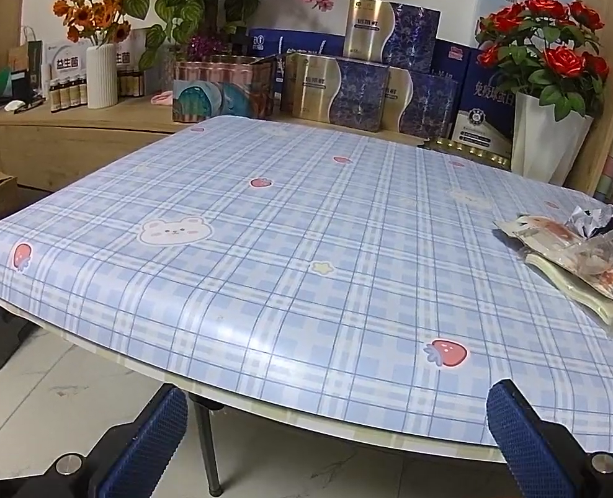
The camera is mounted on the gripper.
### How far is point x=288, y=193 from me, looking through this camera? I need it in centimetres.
41.9

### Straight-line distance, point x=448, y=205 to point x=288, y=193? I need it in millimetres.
198

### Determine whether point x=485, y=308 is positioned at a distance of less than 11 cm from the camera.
No

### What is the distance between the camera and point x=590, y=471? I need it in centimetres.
5.4

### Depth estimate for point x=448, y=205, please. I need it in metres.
0.451

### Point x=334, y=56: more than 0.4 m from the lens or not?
Yes

